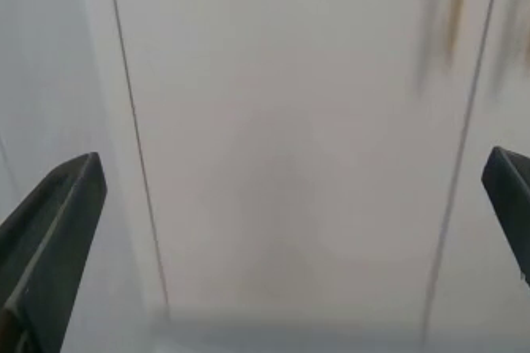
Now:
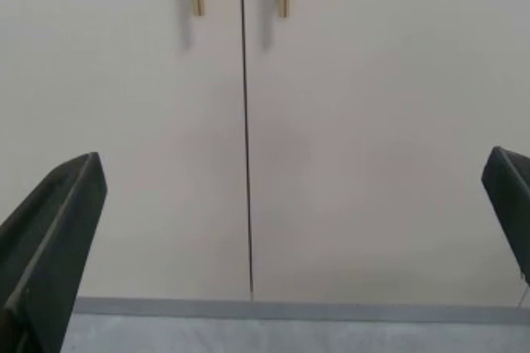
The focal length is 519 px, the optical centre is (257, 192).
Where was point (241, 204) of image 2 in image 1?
[429, 234]
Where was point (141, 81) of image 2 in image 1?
[365, 114]
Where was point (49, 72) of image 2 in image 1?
[281, 103]
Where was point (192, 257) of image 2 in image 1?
[367, 283]
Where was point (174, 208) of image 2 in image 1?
[364, 235]
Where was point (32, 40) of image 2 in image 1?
[273, 74]
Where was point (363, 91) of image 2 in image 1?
out of view
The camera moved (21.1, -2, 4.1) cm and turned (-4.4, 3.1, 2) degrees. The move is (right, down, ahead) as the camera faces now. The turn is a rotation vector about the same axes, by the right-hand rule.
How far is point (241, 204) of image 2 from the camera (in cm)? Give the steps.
Same point in image 1: (429, 234)
Lens distortion: small
Without the rotation = (429, 234) rotated by (4.4, -3.1, -2) degrees = (399, 188)
Disparity in x = 399 − 241 = 158 px
Pixels from centre = 399 − 257 = 142 px
Depth = (focal length × move right − pixels from centre × move ahead) ÷ disparity = (519 × 21.1 − 142 × 4.1) ÷ 158 = (10950.9 − 582.2) ÷ 158 = 10368.7 ÷ 158 = 65.6 cm
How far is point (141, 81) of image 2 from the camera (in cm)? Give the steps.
Same point in image 1: (365, 114)
Lens distortion: small
Without the rotation = (365, 114) rotated by (4.4, -3.1, -2) degrees = (334, 70)
Disparity in x = 334 − 141 = 193 px
Pixels from centre = 334 − 257 = 77 px
Depth = (focal length × move right − pixels from centre × move ahead) ÷ disparity = (519 × 21.1 − 77 × 4.1) ÷ 193 = (10950.9 − 315.7) ÷ 193 = 10635.2 ÷ 193 = 55.1 cm
